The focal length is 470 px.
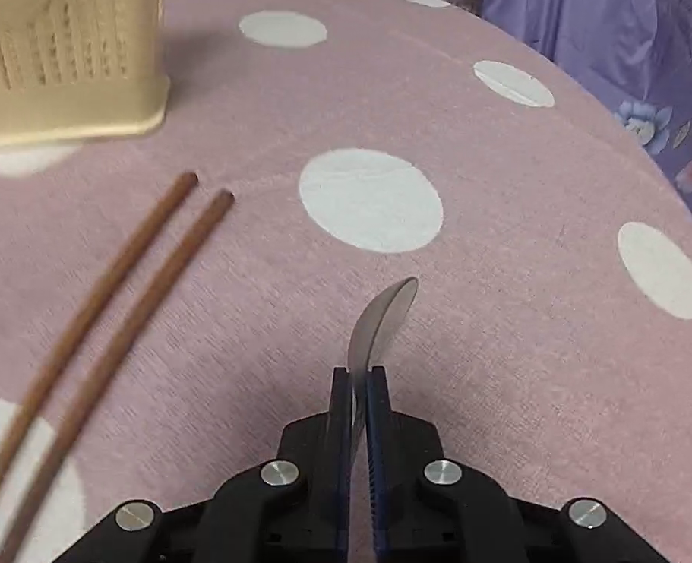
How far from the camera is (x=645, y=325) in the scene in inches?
7.91

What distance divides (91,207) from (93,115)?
58 mm

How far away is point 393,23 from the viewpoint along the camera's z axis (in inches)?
14.35

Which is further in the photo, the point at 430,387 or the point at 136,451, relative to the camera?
the point at 430,387

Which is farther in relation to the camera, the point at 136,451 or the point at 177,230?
the point at 177,230

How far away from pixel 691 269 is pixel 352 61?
26.8 cm

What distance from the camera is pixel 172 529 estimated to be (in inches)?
2.77

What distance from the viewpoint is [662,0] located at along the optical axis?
2.095ft

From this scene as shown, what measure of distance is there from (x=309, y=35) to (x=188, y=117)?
0.468 feet

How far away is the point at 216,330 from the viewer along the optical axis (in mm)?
164

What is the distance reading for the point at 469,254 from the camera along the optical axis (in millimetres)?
208

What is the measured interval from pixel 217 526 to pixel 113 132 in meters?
0.214

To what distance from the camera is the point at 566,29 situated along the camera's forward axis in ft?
1.893

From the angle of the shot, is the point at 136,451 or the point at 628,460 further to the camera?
the point at 628,460

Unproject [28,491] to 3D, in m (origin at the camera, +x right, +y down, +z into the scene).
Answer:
(-0.102, 0.068, 0.113)

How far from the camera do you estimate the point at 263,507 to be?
70 mm

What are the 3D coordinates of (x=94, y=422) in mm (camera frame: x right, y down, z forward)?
(-83, 47, 134)
